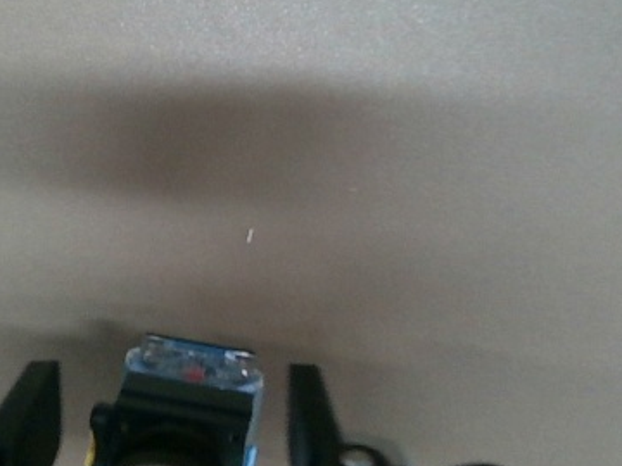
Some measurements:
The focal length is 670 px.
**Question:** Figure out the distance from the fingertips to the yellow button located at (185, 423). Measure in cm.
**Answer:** Something like 1.4 cm.

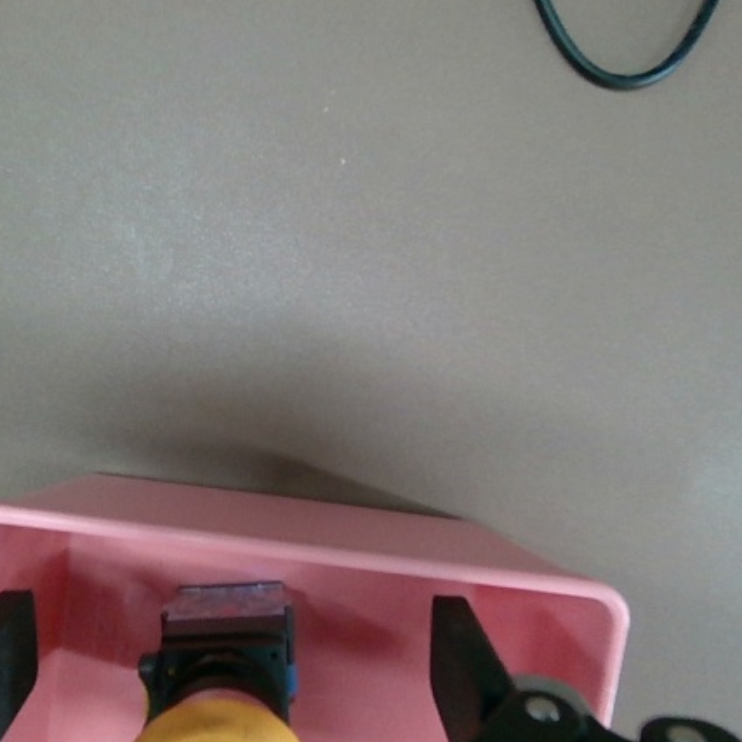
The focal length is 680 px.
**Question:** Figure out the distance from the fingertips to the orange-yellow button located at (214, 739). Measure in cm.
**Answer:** Something like 3.8 cm.

